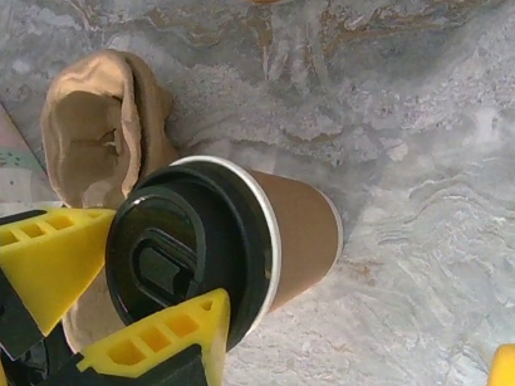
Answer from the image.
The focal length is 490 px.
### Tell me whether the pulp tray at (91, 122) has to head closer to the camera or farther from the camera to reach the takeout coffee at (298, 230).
Closer.

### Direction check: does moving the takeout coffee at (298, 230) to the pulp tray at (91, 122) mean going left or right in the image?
Left.

